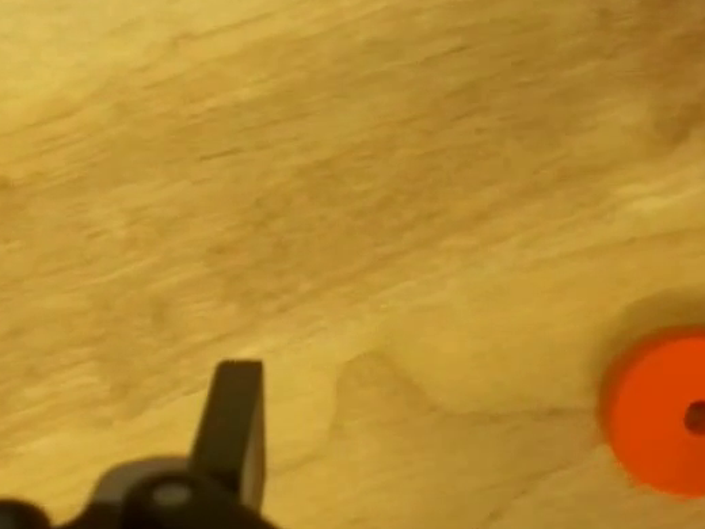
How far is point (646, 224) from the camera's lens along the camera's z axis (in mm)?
218

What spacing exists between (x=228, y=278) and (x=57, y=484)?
6.7 cm

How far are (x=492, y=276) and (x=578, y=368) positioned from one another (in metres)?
0.028

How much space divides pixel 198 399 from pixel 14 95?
0.082 m

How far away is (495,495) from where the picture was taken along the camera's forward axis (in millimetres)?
229

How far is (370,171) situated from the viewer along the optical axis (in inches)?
8.76

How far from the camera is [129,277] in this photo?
0.232 meters

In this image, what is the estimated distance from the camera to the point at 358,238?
0.737 ft

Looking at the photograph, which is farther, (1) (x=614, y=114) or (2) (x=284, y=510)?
(2) (x=284, y=510)

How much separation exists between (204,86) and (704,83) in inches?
4.27

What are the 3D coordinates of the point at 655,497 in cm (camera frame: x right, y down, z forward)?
(6.9, 5.3, 22.5)

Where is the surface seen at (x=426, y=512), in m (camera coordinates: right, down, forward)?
(0.017, 0.058, 0.232)

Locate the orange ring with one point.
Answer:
(665, 398)

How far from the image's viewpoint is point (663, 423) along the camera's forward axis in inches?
8.51

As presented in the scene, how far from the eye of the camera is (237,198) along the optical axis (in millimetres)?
226

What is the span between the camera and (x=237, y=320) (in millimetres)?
230
